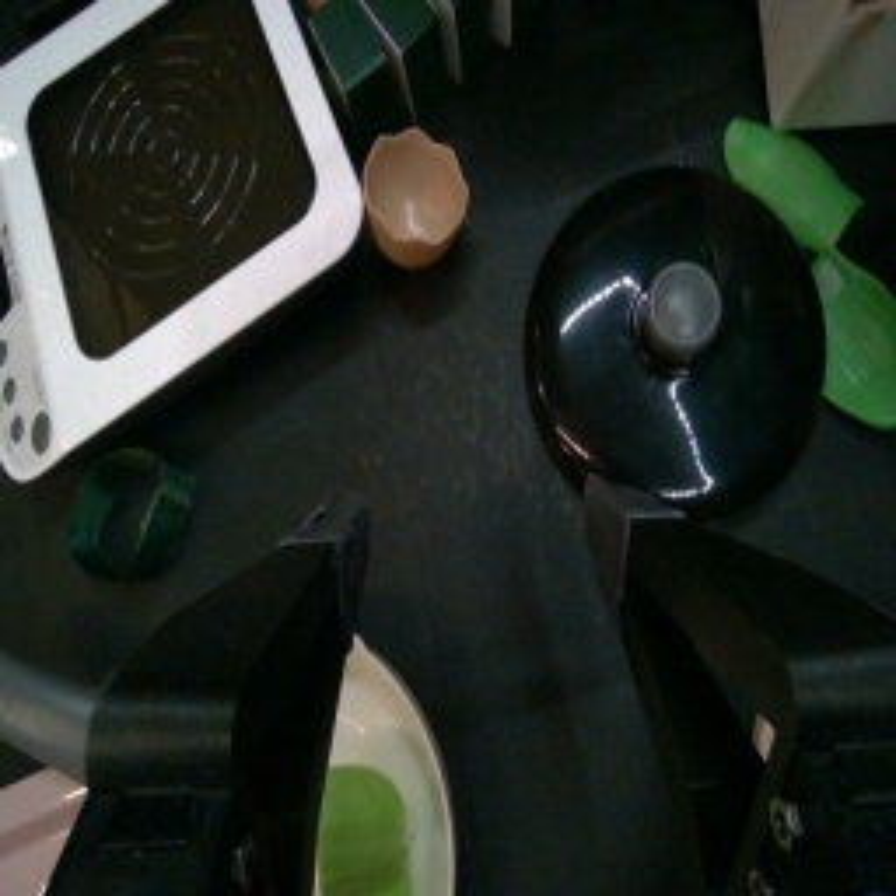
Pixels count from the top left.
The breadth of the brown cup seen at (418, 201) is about 0.04 meters.
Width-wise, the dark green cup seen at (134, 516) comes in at 0.05 meters.
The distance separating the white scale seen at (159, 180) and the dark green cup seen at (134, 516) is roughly 0.11 meters.
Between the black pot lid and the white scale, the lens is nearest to the black pot lid.
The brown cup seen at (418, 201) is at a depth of 0.24 meters.
